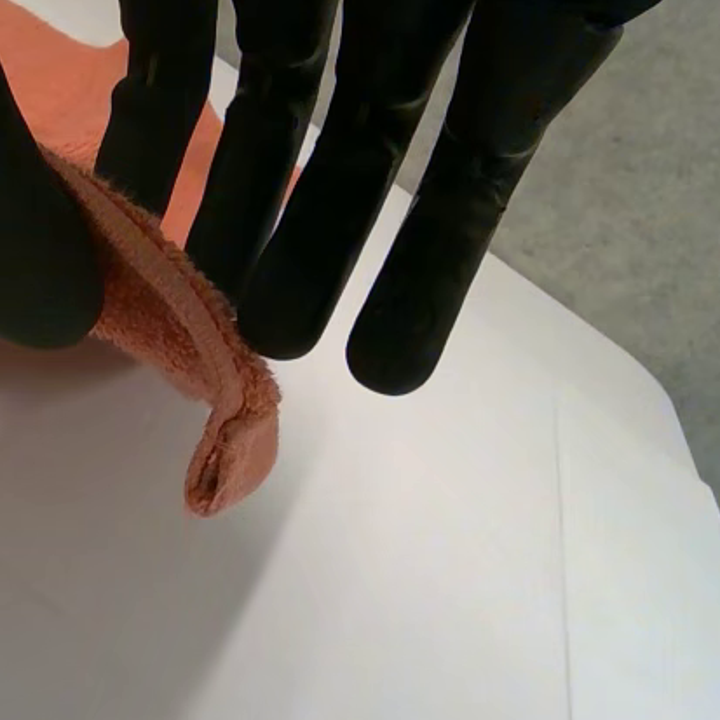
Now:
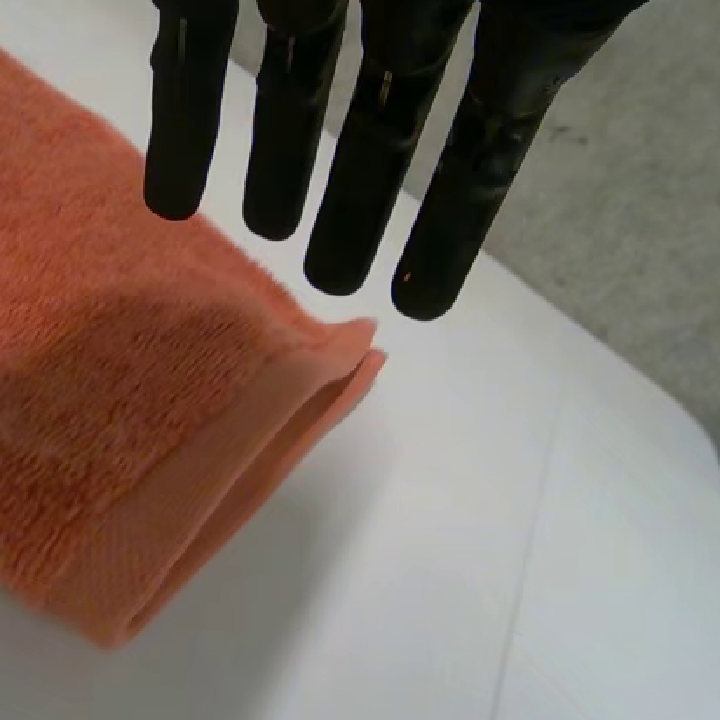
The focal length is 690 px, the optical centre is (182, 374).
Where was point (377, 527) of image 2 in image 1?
[447, 623]
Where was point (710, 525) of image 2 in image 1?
[687, 506]
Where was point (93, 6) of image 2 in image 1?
[48, 2]
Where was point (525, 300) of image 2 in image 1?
[500, 279]
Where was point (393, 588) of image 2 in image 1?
[474, 690]
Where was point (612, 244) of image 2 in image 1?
[578, 216]
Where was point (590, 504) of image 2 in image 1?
[598, 523]
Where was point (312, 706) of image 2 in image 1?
out of view
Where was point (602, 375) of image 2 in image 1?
[576, 352]
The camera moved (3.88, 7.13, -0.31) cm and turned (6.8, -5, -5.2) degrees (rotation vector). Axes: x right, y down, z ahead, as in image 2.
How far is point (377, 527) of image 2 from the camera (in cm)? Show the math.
In image 1: (447, 623)
Lens distortion: small
With the camera's turn undone = (447, 623) rotated by (-6.8, 5, 5.2) degrees = (506, 761)
Disparity in y = 761 - 527 = 234 px
Pixels from centre = 761 - 374 = 387 px
Depth = (focal length * move down - pixels from centre * move ahead) / disparity = (690 * 7.13 - 387 * (-0.31)) / 234 = (4919.7 - (-119.97)) / 234 = 5039.67 / 234 = 21.5 cm
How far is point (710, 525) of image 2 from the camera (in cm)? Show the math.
In image 1: (687, 506)
Lens distortion: too large to triangulate
Depth ~ 36.6 cm
